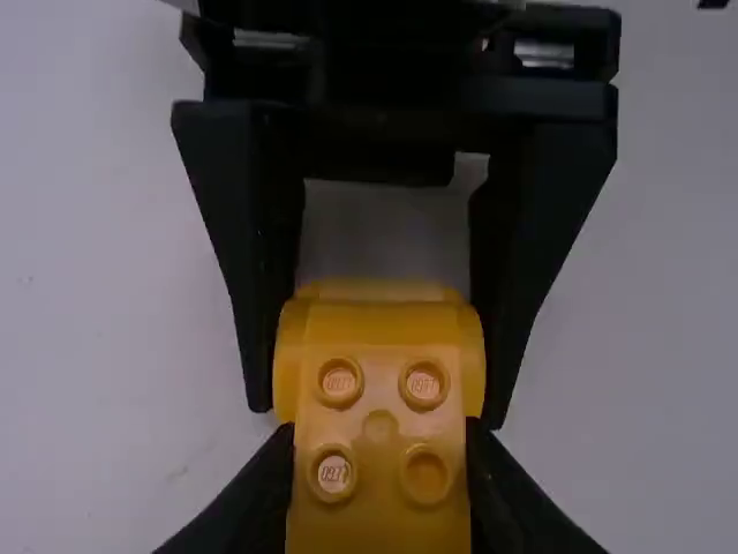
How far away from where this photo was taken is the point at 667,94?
0.666 ft

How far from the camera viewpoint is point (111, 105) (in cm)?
18.5

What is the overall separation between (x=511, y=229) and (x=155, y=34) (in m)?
0.194

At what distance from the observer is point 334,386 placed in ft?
0.283

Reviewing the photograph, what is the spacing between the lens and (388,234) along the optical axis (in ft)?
0.544

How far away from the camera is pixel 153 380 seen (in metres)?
0.141

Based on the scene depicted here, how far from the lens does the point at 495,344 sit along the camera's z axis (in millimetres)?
109

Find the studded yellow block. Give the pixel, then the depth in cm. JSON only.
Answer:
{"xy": [379, 431], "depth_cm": 8.2}

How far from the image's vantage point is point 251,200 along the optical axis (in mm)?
98

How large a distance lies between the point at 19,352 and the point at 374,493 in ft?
0.432

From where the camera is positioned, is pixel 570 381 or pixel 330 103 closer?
pixel 330 103

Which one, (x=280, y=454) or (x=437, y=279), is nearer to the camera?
(x=280, y=454)

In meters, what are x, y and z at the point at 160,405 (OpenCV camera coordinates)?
(-0.067, 0.038, 0.138)

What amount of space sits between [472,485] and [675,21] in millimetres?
256

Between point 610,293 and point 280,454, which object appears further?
point 610,293

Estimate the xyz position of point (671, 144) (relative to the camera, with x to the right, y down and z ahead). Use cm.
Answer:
(12.5, -5.8, 19.1)

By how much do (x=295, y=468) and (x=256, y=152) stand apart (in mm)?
64

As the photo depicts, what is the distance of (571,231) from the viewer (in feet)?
0.321
